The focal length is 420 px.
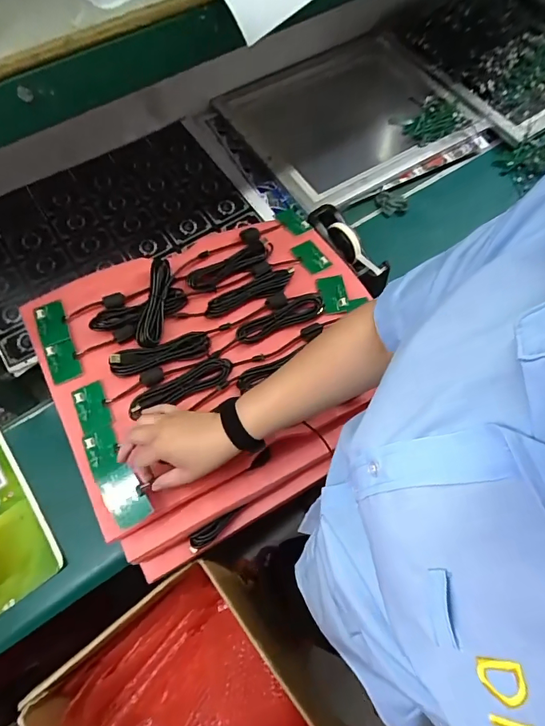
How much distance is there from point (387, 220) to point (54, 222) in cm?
71.2

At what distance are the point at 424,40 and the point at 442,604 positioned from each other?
134.9 centimetres

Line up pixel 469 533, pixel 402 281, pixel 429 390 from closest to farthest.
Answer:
pixel 469 533 < pixel 429 390 < pixel 402 281

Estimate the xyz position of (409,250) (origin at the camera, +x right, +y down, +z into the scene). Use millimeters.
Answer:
(315, -257, 955)

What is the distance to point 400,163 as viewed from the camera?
96.2 cm

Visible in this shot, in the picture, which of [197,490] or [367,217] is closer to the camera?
[197,490]

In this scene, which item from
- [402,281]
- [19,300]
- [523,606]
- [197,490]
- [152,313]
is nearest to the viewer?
[523,606]

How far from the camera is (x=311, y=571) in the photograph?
54.9 cm

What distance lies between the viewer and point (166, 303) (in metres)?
0.659

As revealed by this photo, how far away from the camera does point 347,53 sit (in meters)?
1.168

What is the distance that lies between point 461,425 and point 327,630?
0.417 metres

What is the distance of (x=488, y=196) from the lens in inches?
39.05

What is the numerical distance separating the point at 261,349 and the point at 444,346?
396 millimetres

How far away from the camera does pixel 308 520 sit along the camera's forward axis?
0.631 m

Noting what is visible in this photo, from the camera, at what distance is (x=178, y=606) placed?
0.693m

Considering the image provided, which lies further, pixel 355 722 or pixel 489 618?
pixel 355 722

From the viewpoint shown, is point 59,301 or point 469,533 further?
point 59,301

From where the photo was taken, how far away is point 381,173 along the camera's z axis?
3.083ft

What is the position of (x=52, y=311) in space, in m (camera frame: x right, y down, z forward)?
(-0.337, -0.079, 0.639)

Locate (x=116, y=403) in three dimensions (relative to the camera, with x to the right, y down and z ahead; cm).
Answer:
(-22.5, 5.9, 59.9)

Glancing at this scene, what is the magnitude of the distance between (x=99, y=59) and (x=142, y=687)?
2.777 ft

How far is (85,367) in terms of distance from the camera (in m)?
0.621

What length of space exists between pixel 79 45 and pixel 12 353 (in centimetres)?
53.1
